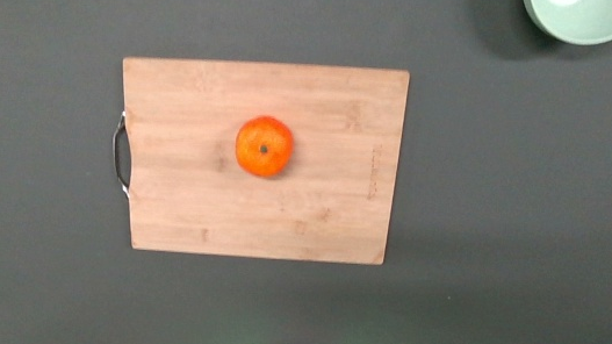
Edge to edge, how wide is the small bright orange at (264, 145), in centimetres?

6.2

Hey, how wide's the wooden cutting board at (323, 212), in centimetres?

32.2

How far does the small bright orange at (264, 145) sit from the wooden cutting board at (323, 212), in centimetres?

12.8

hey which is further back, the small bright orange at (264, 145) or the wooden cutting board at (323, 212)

wooden cutting board

